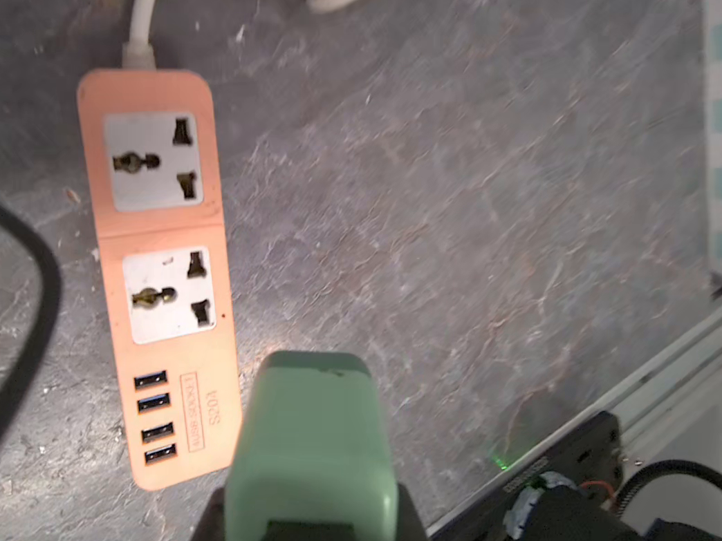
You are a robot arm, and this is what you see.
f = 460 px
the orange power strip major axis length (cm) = 15.6
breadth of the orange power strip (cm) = 4.8
